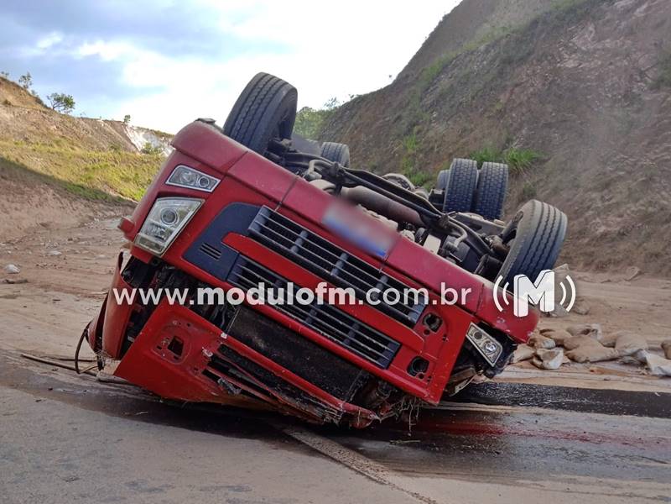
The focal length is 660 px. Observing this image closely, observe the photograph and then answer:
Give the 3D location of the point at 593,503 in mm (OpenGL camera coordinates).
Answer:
(1132, -1102, -2908)

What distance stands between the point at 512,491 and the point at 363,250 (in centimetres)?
129

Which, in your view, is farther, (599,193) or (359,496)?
(599,193)

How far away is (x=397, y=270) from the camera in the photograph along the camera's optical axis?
122 inches

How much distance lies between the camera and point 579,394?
5.12 meters

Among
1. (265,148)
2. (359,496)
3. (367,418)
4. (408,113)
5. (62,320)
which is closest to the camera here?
(359,496)

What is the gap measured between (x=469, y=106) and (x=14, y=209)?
14.8 m

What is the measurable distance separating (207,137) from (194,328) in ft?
3.03

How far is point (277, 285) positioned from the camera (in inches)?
123

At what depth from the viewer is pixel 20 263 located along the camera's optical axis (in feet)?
38.3

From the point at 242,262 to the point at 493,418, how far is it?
222cm

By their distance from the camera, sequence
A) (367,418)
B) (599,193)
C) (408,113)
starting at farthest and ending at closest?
(408,113) → (599,193) → (367,418)

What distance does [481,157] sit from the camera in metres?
17.7

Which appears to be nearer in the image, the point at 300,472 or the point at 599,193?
the point at 300,472

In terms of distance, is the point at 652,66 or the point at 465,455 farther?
the point at 652,66

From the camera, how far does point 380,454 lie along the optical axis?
341 cm

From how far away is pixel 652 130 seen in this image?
14398 millimetres

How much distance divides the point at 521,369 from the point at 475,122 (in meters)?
15.5

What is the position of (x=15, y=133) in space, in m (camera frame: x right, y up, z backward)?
(-16.52, 6.13, -34.22)

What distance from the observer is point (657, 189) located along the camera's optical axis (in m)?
13.0

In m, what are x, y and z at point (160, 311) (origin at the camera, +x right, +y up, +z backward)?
(-0.83, -0.28, -3.16)

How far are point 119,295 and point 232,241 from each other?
70 centimetres

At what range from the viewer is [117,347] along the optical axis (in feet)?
11.1
